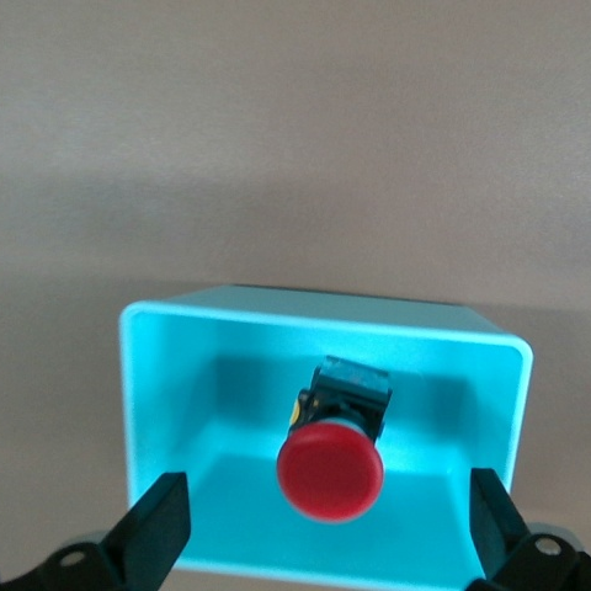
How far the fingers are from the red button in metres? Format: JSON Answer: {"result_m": 0.006}
